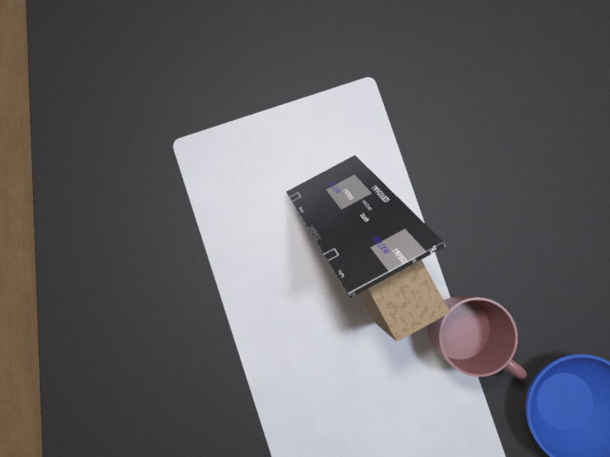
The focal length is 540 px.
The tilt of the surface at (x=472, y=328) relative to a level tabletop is 0°.
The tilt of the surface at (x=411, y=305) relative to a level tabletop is 0°.
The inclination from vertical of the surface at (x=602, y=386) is 39°.
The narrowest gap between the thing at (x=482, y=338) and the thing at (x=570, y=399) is 11 mm.
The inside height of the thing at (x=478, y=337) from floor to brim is 64 mm.
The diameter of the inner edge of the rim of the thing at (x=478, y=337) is 70 mm.
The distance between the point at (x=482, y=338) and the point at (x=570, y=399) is 112 mm.
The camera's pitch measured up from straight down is 4°.
